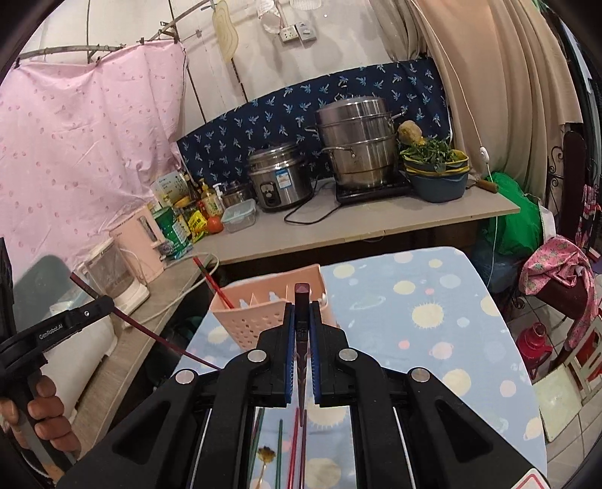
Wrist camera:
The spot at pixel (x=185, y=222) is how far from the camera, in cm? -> 103 cm.
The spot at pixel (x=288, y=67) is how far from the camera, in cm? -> 94 cm.
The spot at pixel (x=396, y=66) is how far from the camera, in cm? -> 78 cm.
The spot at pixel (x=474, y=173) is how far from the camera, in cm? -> 78 cm.
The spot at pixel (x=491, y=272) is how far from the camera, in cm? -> 76 cm.
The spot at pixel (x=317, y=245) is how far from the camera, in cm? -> 68 cm.
